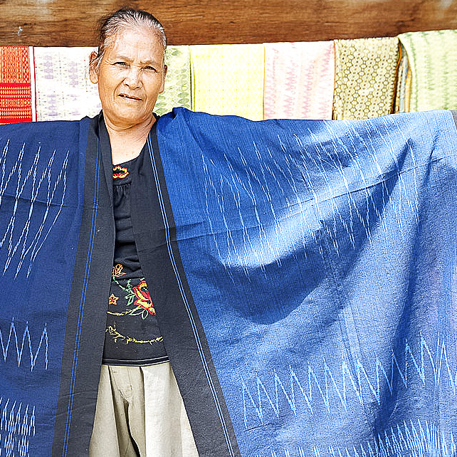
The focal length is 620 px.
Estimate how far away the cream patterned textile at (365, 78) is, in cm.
238.3
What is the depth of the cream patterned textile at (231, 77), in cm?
227.7
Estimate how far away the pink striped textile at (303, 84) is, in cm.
232.4
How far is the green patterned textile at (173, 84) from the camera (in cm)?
223.6
